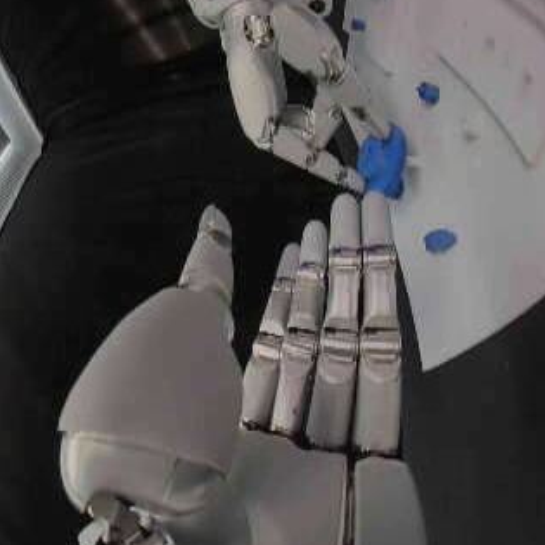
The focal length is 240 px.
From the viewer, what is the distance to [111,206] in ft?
2.847

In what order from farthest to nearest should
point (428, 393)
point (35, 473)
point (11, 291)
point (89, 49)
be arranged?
point (89, 49), point (11, 291), point (35, 473), point (428, 393)

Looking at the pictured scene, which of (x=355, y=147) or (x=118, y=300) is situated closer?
(x=355, y=147)

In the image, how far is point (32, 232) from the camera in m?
0.778

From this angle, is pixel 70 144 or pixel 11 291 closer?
pixel 11 291

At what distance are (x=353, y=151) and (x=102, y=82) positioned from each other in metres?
1.580

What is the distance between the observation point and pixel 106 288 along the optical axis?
0.715 m

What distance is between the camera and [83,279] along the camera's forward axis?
0.718 m

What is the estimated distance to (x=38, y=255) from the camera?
736 millimetres

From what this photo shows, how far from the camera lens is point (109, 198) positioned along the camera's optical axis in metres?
0.888

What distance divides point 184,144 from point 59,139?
3.407 feet

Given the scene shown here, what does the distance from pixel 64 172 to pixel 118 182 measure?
18.25 inches

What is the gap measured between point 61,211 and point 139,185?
44.6 cm

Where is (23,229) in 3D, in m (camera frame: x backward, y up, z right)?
(-0.779, 0.219, -1.287)

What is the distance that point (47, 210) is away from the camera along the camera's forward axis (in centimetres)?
84.4

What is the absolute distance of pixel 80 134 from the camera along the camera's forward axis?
3.635ft

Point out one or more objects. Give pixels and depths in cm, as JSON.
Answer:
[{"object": "gear", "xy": [383, 163], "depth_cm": 23.0}]

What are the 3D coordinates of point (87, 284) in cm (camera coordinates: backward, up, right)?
(-71.1, -2.7, -69.1)
